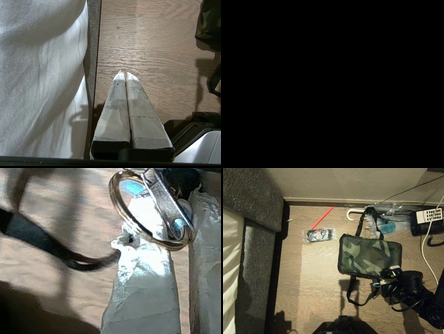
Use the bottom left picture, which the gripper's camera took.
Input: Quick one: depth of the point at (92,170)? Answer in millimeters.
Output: Somewhere near 298 millimeters.
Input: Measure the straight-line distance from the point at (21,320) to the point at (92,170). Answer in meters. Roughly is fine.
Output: They're about 0.23 meters apart.
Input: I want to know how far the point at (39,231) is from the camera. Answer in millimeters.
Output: Around 351 millimeters.
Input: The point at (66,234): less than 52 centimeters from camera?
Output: Yes.
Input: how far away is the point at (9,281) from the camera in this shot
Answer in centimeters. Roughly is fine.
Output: It's 40 centimeters away.
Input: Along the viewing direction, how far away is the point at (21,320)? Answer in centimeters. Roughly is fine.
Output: About 43 centimeters from the camera.
